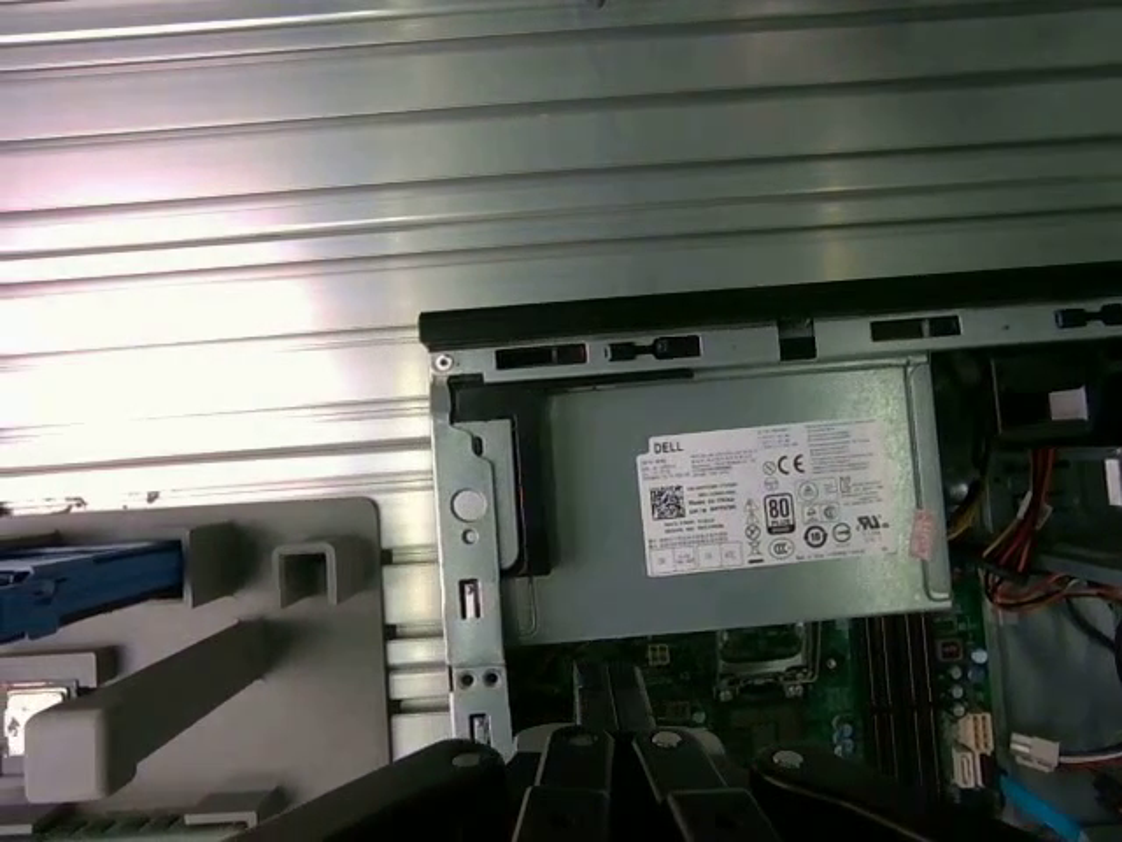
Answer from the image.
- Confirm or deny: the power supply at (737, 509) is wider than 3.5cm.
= yes
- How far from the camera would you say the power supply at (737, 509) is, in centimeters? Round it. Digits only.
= 21
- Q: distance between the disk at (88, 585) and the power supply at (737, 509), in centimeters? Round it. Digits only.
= 24
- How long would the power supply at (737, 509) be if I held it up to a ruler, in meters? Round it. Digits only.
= 0.12
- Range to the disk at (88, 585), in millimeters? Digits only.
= 264
